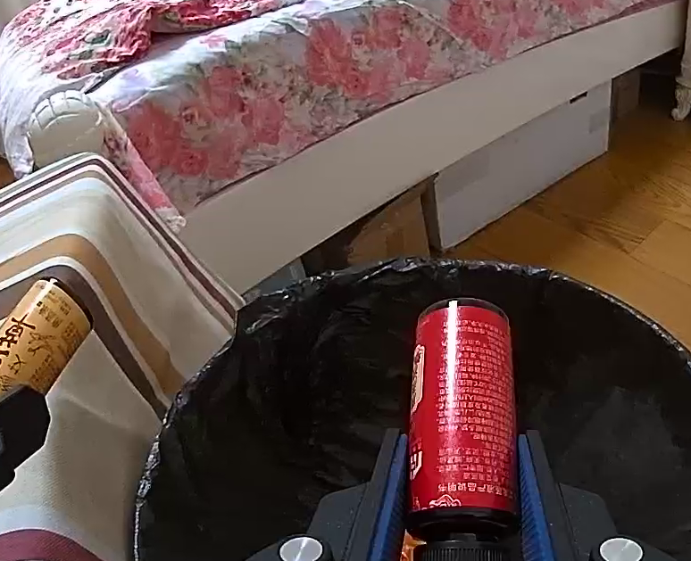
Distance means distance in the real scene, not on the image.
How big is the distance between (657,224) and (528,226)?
30.9cm

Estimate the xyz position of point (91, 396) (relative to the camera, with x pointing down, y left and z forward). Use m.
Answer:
(0.050, 0.118, 0.228)

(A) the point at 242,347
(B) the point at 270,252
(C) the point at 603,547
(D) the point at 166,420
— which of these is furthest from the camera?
(B) the point at 270,252

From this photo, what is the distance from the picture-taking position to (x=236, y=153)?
0.73m

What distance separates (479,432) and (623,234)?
1.18m

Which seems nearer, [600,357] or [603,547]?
[603,547]

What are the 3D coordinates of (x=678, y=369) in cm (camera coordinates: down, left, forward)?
(4.0, -15.1, 21.6)

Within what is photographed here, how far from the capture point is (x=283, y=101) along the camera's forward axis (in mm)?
732

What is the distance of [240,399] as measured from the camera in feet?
0.93

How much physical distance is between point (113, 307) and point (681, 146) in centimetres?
156.4

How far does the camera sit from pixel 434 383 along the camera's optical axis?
11.5 centimetres

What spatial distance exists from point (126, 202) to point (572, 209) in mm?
1100

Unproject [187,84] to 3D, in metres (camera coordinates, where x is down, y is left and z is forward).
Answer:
(-0.241, 0.205, 0.636)

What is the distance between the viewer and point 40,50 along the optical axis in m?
0.98

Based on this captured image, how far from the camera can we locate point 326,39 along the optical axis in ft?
2.37

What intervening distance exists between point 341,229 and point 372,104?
23.6 centimetres

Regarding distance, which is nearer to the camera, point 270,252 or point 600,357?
point 600,357

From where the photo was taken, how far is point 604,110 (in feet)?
4.22

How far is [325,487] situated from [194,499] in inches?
3.58

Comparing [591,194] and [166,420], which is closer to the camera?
[166,420]

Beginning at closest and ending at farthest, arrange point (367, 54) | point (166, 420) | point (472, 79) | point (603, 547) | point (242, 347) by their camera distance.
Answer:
1. point (603, 547)
2. point (166, 420)
3. point (242, 347)
4. point (367, 54)
5. point (472, 79)

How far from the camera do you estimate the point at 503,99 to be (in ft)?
3.29

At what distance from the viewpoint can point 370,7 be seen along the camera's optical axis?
737 millimetres
